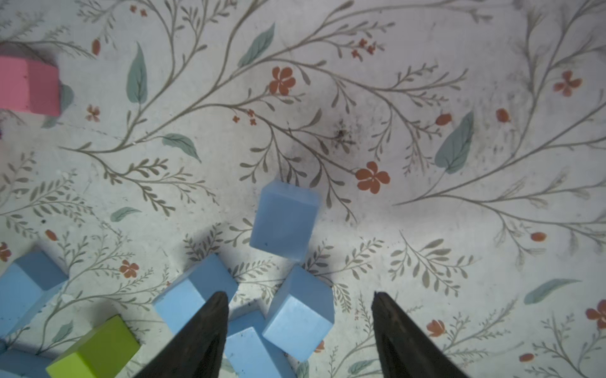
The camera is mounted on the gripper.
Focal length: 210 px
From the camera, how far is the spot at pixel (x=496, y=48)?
about 11.4 centimeters

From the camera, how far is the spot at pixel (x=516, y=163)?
about 12.2 centimeters

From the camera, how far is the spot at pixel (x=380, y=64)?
about 12.0 centimeters

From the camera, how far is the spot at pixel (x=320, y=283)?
about 13.9 centimeters

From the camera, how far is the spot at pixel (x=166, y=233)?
about 14.8 centimeters

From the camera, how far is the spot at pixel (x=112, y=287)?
about 15.9 centimeters

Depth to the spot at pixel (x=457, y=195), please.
about 12.8 centimeters

